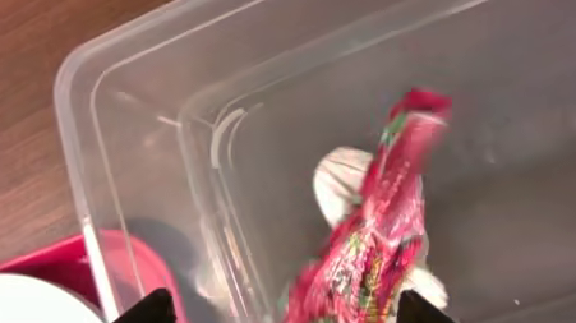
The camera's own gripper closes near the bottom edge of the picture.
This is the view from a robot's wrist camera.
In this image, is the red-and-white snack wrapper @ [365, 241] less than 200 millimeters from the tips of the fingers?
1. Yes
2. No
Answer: 1. Yes
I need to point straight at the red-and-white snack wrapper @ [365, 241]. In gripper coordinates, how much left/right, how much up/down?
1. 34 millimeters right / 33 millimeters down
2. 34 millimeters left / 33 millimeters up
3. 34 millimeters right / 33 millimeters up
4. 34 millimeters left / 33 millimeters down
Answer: 1. 34 millimeters right / 33 millimeters down
